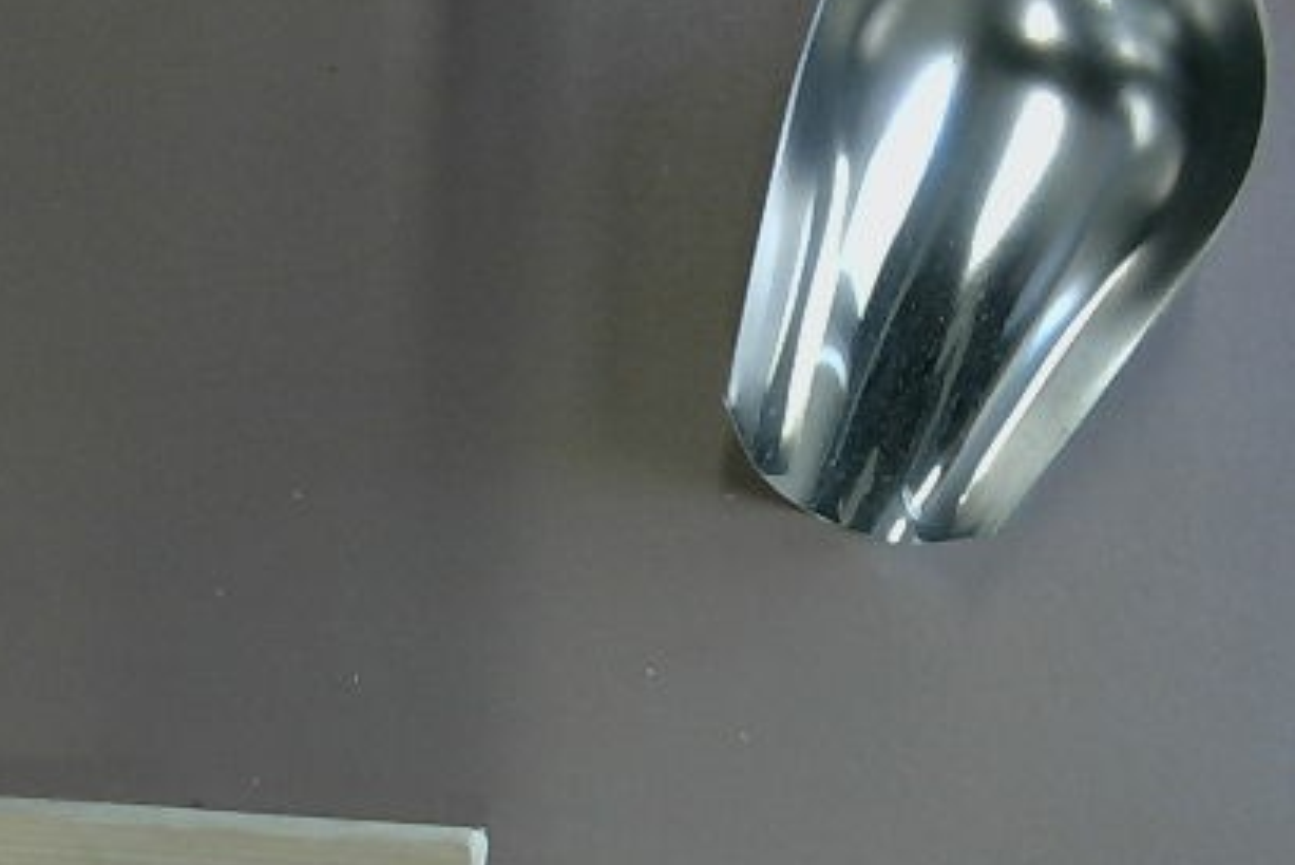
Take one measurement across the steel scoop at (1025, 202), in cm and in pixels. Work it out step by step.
Physical size ~ 9.4 cm
Edges: (781, 131), (1200, 254)
Size in the image = sqrt((1200 - 781)**2 + (254 - 131)**2) = 437 px
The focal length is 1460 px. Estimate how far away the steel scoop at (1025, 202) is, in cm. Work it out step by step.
Distance from the camera = focal length * physical size / size in the image = 1460 * 9.4 / 437 = 31.4 cm
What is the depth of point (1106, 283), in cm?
32.1
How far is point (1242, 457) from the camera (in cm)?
34.9
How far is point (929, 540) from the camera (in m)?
0.335
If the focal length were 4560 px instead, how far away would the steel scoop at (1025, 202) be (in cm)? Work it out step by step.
Distance from the camera = focal length * physical size / size in the image = 4560 * 9.4 / 437 = 98.1 cm
